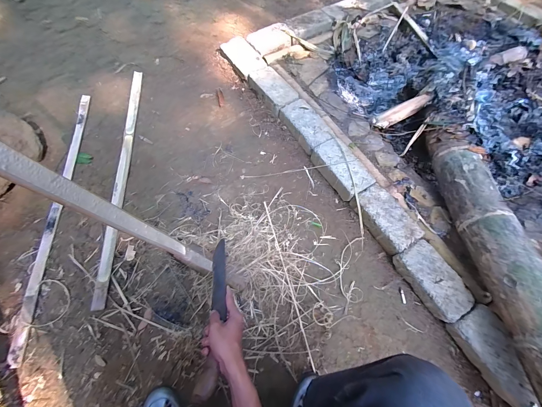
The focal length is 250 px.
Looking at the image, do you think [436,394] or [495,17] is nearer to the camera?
[436,394]

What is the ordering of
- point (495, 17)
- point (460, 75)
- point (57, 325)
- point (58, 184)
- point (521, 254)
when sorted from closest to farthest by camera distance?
point (58, 184)
point (521, 254)
point (57, 325)
point (460, 75)
point (495, 17)

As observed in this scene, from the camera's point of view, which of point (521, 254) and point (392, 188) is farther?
point (392, 188)

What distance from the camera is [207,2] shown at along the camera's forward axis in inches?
49.80

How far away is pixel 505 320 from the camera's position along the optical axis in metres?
0.56

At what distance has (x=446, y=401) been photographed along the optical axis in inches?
10.34

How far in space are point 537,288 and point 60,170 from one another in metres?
1.32

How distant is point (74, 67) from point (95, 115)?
239 millimetres

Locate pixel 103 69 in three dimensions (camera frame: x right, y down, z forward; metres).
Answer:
(-0.704, -0.563, 1.037)

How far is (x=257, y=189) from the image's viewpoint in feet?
2.78

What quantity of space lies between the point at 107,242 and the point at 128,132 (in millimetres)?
410

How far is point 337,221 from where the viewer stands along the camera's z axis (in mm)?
814

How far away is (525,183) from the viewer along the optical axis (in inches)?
34.57

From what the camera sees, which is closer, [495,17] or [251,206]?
[251,206]

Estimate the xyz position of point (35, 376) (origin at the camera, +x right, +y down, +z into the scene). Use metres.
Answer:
(-0.557, 0.408, 0.584)

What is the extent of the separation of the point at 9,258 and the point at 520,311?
127.2cm

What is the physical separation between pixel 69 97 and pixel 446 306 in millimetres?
1491

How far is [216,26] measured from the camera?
1174mm

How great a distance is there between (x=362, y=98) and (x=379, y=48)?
285 millimetres

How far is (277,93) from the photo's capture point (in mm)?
934

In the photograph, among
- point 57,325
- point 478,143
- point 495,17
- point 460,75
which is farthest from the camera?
point 495,17

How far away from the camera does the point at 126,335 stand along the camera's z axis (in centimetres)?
63.0

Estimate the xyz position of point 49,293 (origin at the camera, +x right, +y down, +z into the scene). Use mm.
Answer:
(-590, 238, 657)
